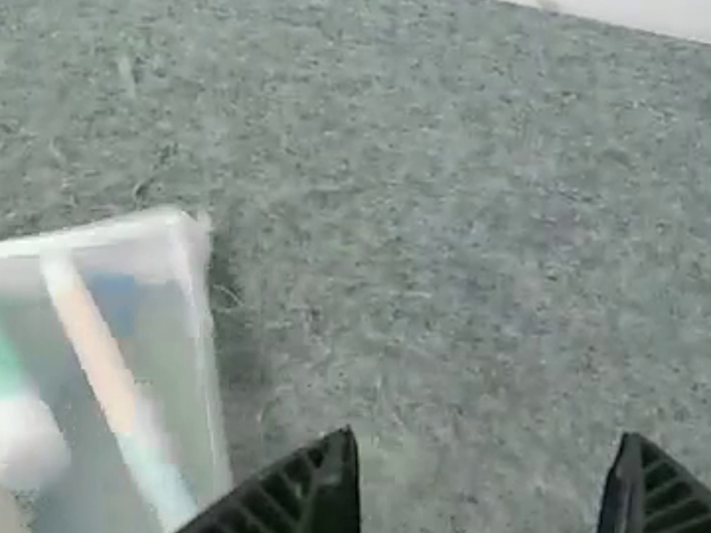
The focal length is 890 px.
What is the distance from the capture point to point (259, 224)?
1.104ft

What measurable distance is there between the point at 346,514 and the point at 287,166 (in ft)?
0.810

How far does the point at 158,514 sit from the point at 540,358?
0.431ft

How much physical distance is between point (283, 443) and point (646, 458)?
0.181m

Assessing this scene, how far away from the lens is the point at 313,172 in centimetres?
35.2

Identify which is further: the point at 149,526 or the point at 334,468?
the point at 149,526

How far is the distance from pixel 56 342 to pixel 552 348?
0.546ft

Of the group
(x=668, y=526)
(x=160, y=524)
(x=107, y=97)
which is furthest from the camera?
(x=107, y=97)

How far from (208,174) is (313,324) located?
3.27 inches

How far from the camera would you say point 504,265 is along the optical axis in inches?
12.66

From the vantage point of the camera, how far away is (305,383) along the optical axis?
0.297 metres

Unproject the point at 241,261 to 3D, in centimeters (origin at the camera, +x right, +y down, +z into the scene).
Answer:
(-4.1, -0.2, 32.6)

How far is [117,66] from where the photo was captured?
0.397m

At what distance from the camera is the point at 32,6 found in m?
0.427

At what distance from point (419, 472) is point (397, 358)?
41mm

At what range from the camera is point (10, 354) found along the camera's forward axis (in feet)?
0.982

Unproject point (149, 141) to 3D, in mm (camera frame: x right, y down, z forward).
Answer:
(-82, -50, 368)

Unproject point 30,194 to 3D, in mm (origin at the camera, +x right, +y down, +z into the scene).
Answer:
(-122, -27, 350)

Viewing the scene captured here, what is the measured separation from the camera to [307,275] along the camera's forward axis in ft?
1.056

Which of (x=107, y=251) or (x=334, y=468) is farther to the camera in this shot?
(x=107, y=251)

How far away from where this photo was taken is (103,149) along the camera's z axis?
36.6 cm

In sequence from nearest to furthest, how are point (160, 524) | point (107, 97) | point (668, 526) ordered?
point (668, 526) → point (160, 524) → point (107, 97)

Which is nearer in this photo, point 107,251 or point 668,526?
point 668,526
